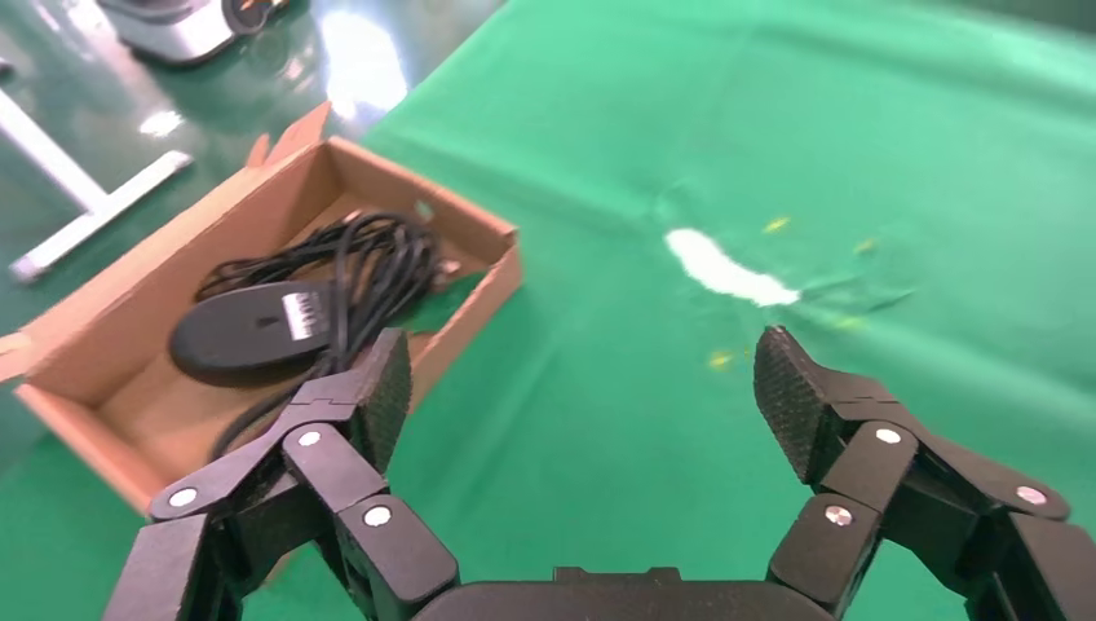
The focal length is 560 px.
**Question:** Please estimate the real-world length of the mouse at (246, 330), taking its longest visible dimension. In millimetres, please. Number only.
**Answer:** 91

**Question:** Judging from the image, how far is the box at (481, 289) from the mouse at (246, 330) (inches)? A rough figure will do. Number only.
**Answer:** 6

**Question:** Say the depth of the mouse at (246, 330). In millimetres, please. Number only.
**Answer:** 336

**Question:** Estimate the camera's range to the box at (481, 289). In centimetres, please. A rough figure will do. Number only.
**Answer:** 34

